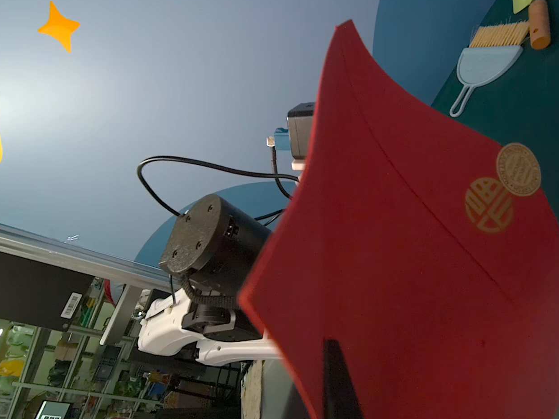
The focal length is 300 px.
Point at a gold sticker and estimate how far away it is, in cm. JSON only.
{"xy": [488, 197], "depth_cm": 13.5}
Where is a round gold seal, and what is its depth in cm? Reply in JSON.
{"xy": [518, 169], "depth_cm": 14.6}
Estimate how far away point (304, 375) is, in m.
0.075
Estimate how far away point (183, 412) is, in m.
1.167
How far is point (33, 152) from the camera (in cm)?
54.4
